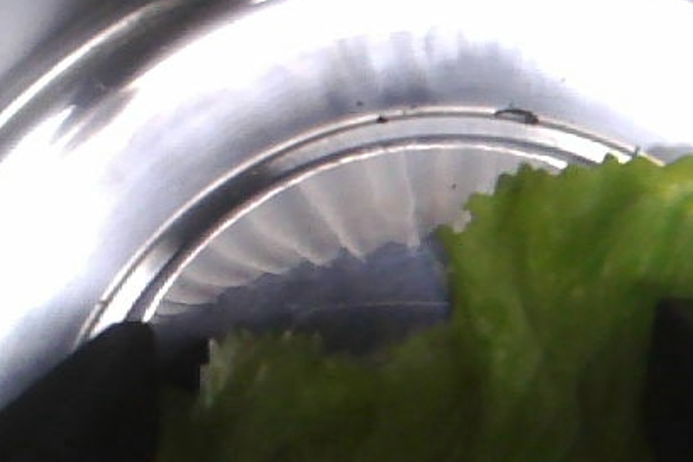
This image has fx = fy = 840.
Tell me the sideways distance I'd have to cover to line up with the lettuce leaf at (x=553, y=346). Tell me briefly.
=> Should be 0.020 meters to the right.
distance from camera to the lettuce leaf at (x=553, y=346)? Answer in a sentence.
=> The lettuce leaf at (x=553, y=346) sits about 0.111 meters away.
